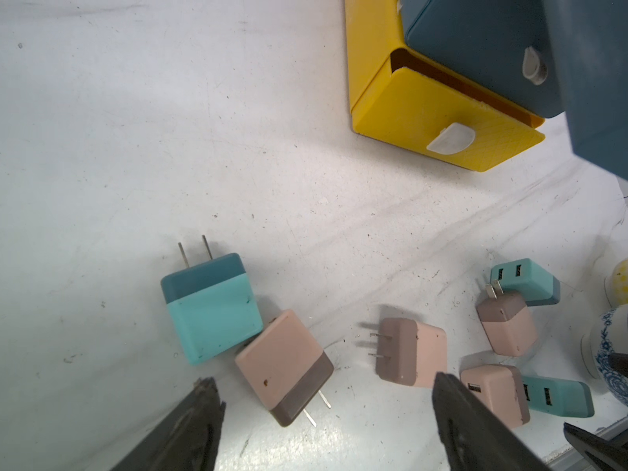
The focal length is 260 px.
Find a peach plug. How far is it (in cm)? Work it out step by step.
Location: (283, 367)
Edge pixels: (260, 399), (323, 350)
Apparent size = sqrt((323 - 260)**2 + (399 - 350)**2) = 80 px
Physical size ~ 4.2 cm
Distance from the camera = focal length * physical size / apparent size = 260 * 4.2 / 80 = 13.7 cm
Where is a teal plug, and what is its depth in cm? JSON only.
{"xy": [211, 305], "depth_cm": 13.5}
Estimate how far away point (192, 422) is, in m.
0.071
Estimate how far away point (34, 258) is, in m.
0.130
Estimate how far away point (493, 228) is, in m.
0.300
